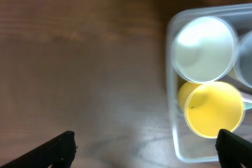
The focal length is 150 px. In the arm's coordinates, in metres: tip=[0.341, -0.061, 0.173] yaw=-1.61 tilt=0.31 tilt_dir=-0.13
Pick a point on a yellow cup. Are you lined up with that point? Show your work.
Yellow cup: at (214, 109)
Going straight down, the gripper lands at: (139, 88)
Error right in the image ≈ 0.112 m
Error up in the image ≈ -0.023 m
Image right, in the arm's axes = (cos(yaw), sin(yaw)) = (cos(-1.61), sin(-1.61)) = (-0.039, -0.999)
Image up, in the arm's axes = (-sin(yaw), cos(yaw)) = (0.999, -0.039)
Move = error right × image right + error up × image up = 0.112 × (-0.039, -0.999) + (-0.023) × (0.999, -0.039) = (-0.027, -0.111) m
Target = tip + move = (0.341, -0.061) + (-0.027, -0.111) = (0.314, -0.172) m
Distance to move = √((-0.027)² + (-0.111)²) = 0.114 m
Lined up (within 0.02 m)? 0.114 ≥ 0.02, so no
